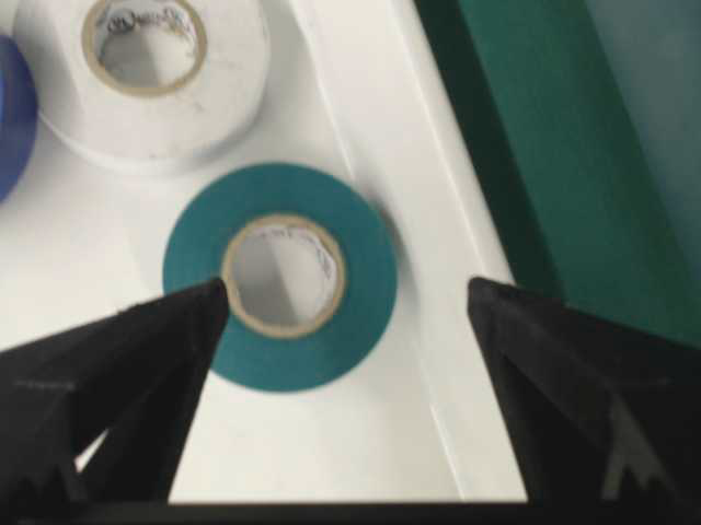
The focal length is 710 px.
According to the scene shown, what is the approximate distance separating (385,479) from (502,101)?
13.9cm

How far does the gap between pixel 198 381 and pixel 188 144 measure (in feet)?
0.34

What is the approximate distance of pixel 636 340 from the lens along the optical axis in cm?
10.5

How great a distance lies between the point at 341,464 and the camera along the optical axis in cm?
23.0

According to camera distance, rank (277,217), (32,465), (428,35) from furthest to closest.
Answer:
(428,35)
(277,217)
(32,465)

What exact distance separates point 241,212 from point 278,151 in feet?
0.10

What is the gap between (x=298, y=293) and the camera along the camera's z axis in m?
0.23

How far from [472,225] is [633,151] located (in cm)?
9.6

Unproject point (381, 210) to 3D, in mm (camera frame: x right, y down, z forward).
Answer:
(12, -21, 237)

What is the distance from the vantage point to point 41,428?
0.08 m

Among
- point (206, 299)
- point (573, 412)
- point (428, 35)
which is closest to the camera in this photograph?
point (573, 412)

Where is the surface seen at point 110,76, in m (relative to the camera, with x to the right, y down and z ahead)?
(-0.071, -0.060, 0.215)

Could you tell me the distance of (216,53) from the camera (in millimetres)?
224

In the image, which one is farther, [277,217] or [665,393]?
[277,217]

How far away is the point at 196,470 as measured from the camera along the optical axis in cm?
22.1

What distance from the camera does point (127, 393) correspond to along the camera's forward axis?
102mm

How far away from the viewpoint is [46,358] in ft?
0.33

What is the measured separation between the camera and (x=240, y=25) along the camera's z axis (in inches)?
8.93

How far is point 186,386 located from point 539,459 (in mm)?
64

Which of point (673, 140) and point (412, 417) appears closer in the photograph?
point (412, 417)

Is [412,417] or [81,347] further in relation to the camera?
[412,417]

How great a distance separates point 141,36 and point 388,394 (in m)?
0.14

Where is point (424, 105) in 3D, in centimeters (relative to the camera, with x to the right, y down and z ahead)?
(2.3, -5.0, 21.2)
